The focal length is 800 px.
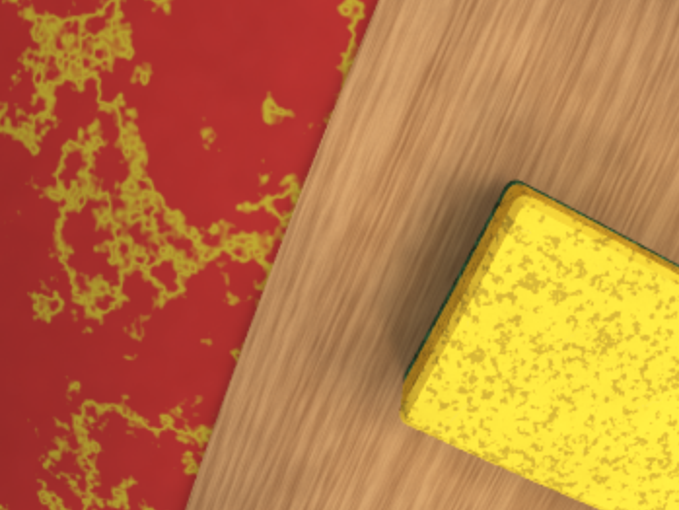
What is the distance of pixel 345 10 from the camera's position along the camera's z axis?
205 mm

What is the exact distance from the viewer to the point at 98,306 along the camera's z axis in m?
0.23

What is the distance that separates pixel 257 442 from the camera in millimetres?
236

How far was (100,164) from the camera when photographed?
223mm

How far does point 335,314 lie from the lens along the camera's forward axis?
223 millimetres

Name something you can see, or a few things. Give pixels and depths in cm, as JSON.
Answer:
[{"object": "sponge", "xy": [609, 372], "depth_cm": 19.0}]

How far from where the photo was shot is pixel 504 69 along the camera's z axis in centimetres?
20.1

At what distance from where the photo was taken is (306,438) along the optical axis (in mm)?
234

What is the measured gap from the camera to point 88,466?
24.9 centimetres
